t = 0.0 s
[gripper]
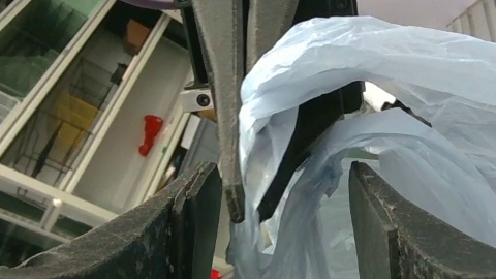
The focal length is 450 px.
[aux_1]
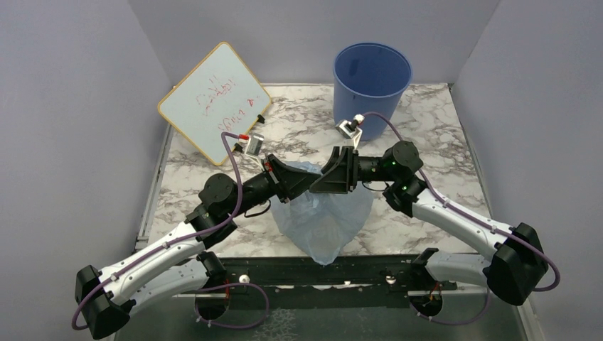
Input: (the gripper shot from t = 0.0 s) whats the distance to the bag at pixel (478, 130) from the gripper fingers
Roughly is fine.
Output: 0.07 m
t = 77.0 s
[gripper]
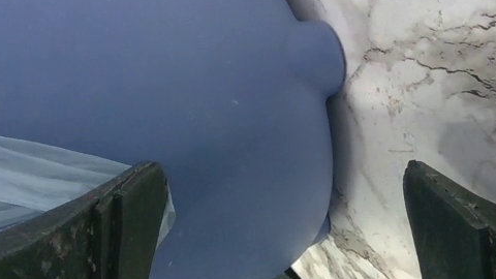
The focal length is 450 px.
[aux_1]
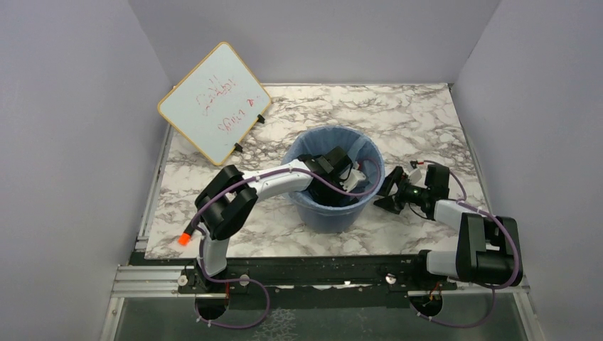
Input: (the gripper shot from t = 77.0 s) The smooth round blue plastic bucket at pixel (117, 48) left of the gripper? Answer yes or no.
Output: yes
